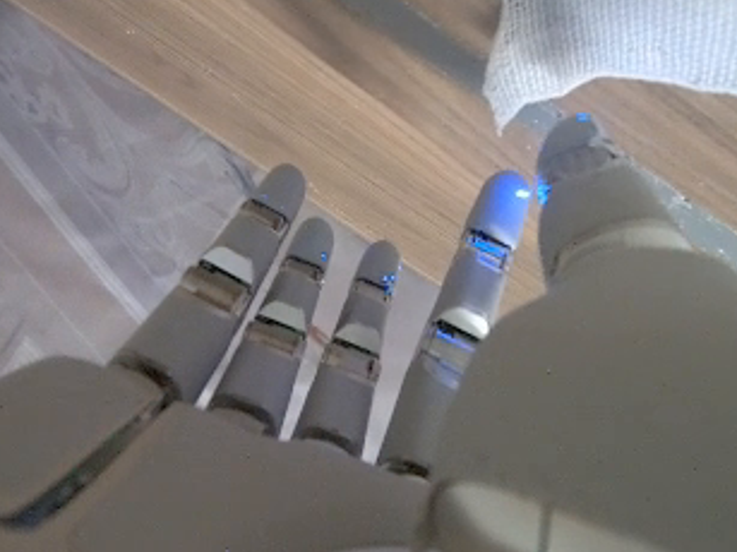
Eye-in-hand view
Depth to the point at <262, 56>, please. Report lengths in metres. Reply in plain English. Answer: Seen from the camera, the point at <262, 56> lies at a depth of 0.258 metres.
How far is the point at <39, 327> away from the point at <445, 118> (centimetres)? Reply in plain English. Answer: The direct distance between the point at <39, 327> and the point at <445, 118> works out to 33.0 centimetres.
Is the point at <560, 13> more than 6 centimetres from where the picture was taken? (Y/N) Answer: Y
